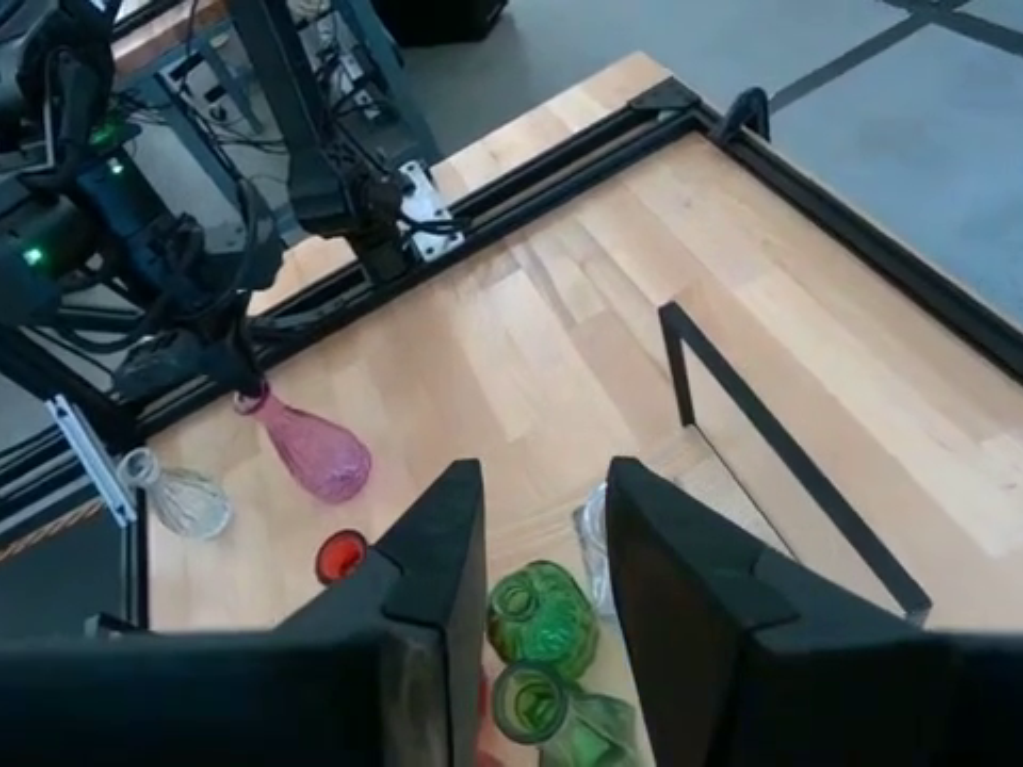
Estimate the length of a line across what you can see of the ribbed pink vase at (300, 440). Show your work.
Real span ≈ 5.0 cm
Endpoints: (282, 459), (322, 418)
Span in the image = √((322 − 282)² + (459 − 418)²) = 57 px
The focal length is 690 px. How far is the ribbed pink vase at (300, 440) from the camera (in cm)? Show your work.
Depth = focal length × real span / span in the image = 690 × 5.0 / 57 = 60.5 cm
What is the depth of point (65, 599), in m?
0.685
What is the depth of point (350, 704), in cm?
3.7
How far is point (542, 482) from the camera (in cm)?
56.9
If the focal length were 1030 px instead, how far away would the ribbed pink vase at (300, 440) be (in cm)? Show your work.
Depth = focal length × real span / span in the image = 1030 × 5.0 / 57 = 90.4 cm
